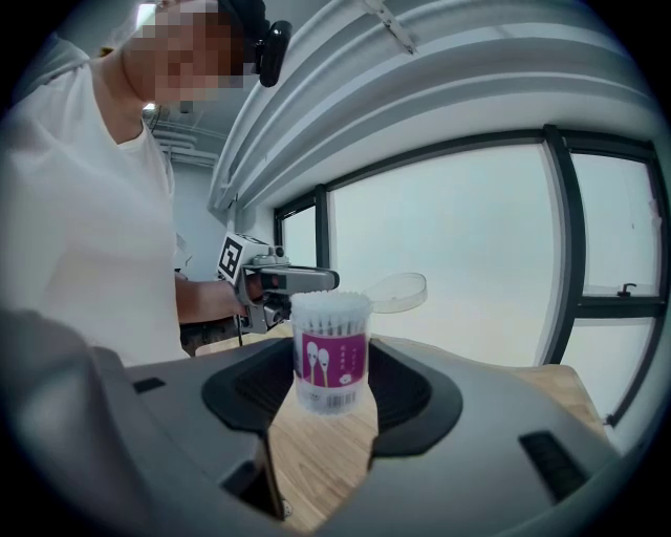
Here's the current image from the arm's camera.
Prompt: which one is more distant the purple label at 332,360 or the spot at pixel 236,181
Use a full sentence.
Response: Of the purple label at 332,360 and the spot at pixel 236,181, the camera is farther from the spot at pixel 236,181.

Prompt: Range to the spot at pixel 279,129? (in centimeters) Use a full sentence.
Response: From the viewpoint of this photo, the spot at pixel 279,129 is 82.2 cm away.

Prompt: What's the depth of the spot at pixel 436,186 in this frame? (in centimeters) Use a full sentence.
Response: From the lens, the spot at pixel 436,186 is about 80.2 cm away.

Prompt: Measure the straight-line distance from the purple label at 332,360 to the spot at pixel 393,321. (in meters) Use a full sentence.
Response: distance from the purple label at 332,360 to the spot at pixel 393,321 is roughly 1.128 m

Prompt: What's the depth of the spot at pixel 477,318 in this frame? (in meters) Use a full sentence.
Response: From where the picture was taken, the spot at pixel 477,318 is about 0.688 m away.

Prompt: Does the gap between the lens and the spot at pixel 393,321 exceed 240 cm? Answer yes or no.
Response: no

